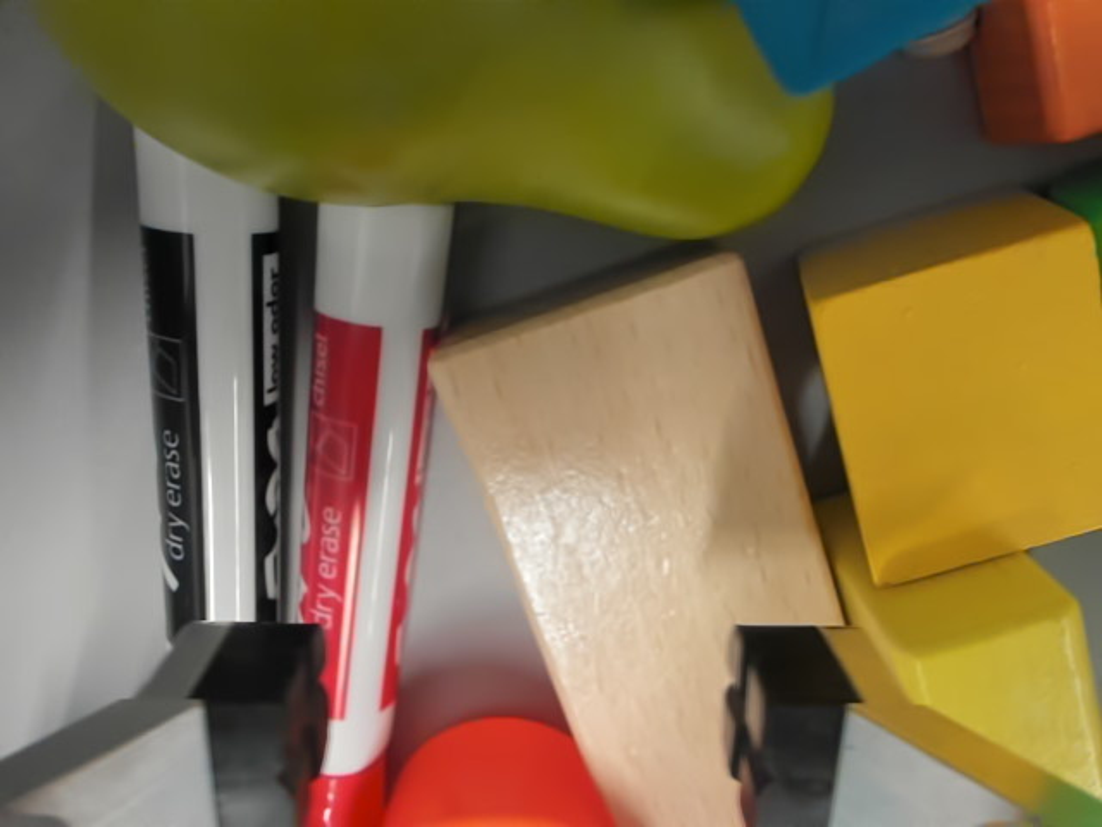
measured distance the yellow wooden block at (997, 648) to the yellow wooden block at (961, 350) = 3.6 cm
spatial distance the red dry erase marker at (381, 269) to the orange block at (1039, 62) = 8.7 cm
